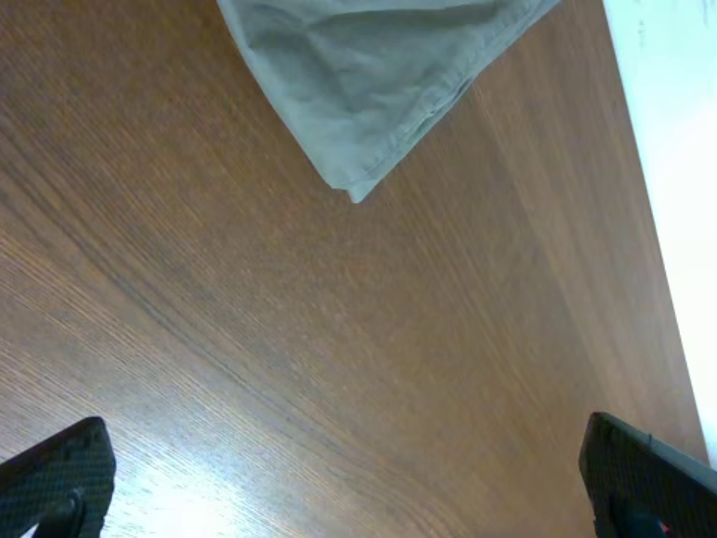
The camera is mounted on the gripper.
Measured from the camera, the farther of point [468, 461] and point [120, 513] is point [468, 461].
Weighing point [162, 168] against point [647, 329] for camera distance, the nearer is point [162, 168].
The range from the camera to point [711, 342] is 631 mm.
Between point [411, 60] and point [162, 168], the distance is 159 mm.
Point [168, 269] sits 285 mm from the camera.
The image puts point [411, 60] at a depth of 292 mm.
